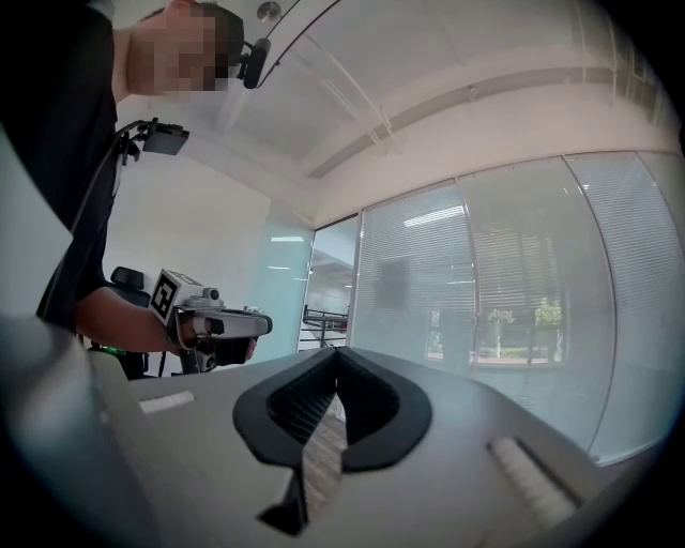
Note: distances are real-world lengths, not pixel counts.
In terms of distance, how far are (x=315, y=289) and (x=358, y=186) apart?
1.43 m

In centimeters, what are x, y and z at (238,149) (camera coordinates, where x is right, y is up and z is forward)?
(-133.2, 156.8, 165.4)

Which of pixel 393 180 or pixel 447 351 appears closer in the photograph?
pixel 447 351

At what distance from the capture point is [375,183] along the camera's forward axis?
1.71 metres

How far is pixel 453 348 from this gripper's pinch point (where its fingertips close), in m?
1.17

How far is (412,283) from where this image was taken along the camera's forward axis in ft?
3.92

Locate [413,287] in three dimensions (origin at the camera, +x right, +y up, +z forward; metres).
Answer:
(0.573, -0.149, 1.180)

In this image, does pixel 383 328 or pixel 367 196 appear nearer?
pixel 383 328

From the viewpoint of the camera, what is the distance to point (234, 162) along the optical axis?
5.352ft

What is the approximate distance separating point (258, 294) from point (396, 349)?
141.8 centimetres

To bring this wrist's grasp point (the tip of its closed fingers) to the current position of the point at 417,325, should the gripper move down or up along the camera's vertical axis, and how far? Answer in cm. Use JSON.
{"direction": "down", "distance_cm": 37.0}

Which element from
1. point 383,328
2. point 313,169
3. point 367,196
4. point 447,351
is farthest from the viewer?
point 313,169

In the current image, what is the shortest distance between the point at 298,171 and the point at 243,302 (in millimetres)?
2080

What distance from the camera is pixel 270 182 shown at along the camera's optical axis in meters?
1.97

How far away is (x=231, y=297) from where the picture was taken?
1387mm

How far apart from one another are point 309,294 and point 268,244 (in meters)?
0.85

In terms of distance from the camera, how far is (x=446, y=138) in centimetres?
118.4

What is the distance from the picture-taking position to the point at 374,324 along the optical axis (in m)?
1.32

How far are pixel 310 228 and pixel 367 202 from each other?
90.5 centimetres

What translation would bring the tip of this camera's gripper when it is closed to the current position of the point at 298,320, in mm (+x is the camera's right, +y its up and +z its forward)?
(-515, -616, 1872)

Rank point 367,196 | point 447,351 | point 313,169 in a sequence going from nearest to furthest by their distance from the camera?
point 447,351 → point 367,196 → point 313,169

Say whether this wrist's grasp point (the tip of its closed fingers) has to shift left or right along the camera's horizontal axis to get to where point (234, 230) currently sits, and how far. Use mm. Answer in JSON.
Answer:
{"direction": "left", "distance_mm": 1022}

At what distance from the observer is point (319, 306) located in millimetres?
2069

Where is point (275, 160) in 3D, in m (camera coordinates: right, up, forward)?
(-0.931, 1.586, 2.041)

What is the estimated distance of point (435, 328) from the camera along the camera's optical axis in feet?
3.26

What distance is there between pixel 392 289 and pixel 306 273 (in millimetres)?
1211
